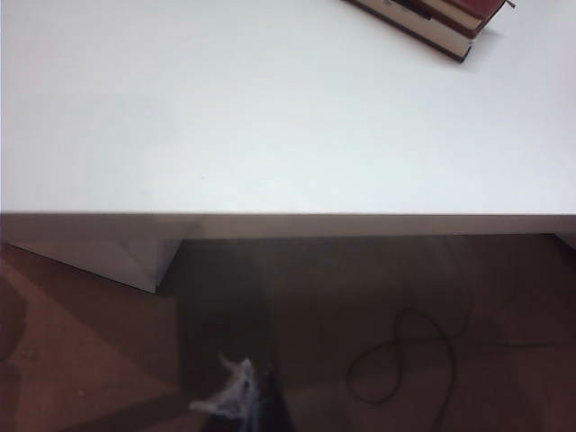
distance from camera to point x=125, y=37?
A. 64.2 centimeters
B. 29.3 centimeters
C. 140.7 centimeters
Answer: B. 29.3 centimeters
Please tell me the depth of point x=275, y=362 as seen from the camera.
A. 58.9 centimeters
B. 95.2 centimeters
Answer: B. 95.2 centimeters
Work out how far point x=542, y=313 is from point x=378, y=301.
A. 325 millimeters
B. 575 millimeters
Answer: B. 575 millimeters
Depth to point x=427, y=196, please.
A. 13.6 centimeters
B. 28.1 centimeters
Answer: B. 28.1 centimeters
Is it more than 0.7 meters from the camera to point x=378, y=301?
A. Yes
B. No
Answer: A. Yes
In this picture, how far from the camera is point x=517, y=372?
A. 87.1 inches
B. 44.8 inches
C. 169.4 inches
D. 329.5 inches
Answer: B. 44.8 inches
